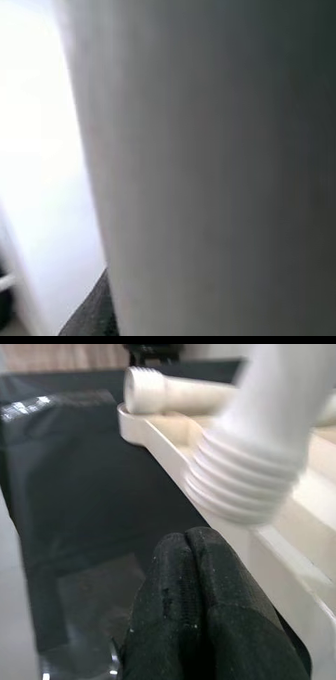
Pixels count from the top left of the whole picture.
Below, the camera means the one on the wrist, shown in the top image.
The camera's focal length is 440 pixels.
**How far from the camera would you say the point at (196,319) is, in cm? Return JSON.**
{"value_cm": 5.8}

**Between the point at (228,209) and the leg at pixel (301,200), how far is it, in cm? Return JSON.**
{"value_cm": 0.9}

**what is distance of the leg at pixel (301,200) to the camera
Measure in cm. Return JSON.**
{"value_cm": 4.8}

**How far apart, point to point, are the point at (240,181) and the point at (196,319), in cm? Return JSON.**
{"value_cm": 2.1}

**From where this photo was taken, how far away is the point at (147,36), in cm? Return JSON.**
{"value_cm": 4.9}

**Find out if the point at (99,97) is farther than 2.5 cm from the camera
Return JSON.**
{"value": true}

**What's the z-distance of the point at (240,181) from the camera, in cm? Return JSON.**
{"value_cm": 4.9}

